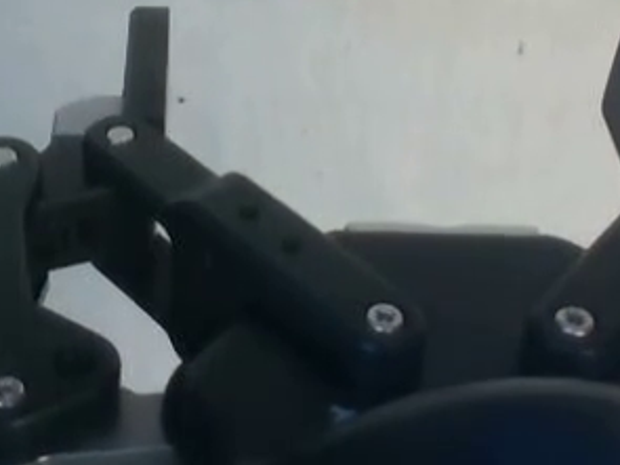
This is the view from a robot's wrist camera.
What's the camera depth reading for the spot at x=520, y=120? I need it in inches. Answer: ~17.5 inches
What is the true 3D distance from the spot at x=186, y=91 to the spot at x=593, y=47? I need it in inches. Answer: ~5.3 inches
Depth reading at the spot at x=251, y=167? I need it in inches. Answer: ~17.6 inches
